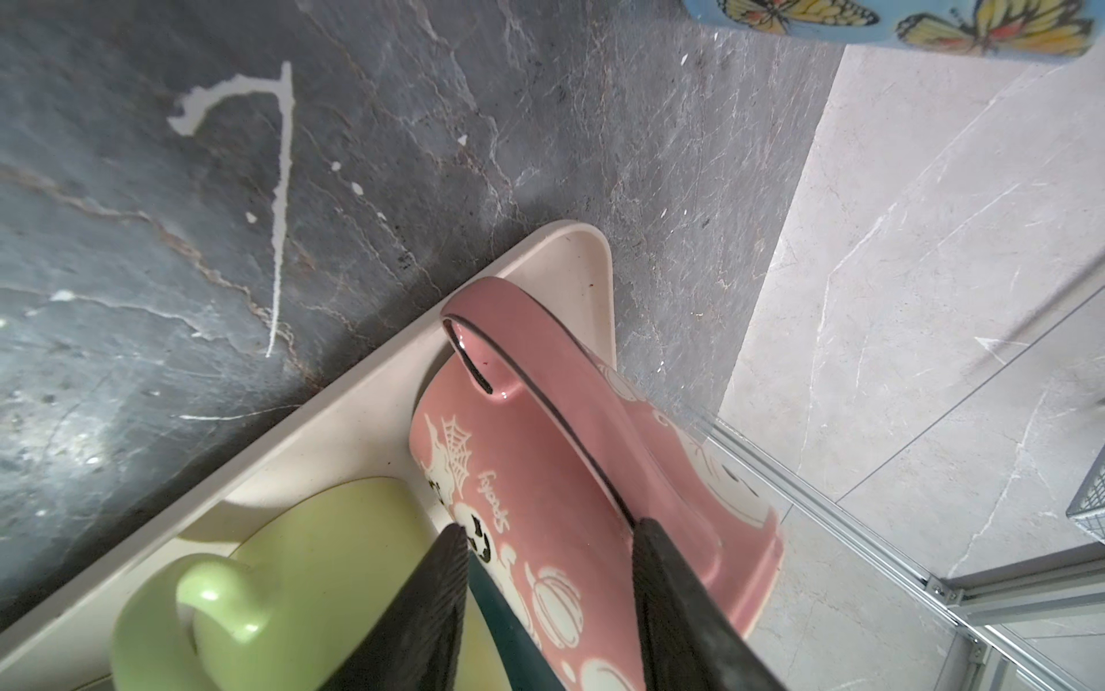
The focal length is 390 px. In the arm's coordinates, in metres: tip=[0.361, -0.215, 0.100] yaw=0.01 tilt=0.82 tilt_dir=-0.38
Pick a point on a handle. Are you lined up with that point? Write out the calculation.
Handle: at (538, 370)
Spot straight below the gripper: (391, 366)
Offset right in the picture ≈ 0.024 m
Offset up in the picture ≈ 0.019 m
Picture right, in the arm's axes = (cos(yaw), sin(yaw)) = (cos(0.01), sin(0.01)) = (1.000, 0.010)
Picture up, in the arm's axes = (-sin(yaw), cos(yaw)) = (-0.010, 1.000)
Move = offset right × picture right + offset up × picture up = 0.024 × (1.000, 0.010) + 0.019 × (-0.010, 1.000) = (0.024, 0.019) m
Goal = tip + move = (0.361, -0.215) + (0.024, 0.019) = (0.385, -0.196) m
Distance to move = √(0.024² + 0.019²) = 0.031 m
Lined up (within 0.02 m)? 0.031 ≥ 0.02, so no
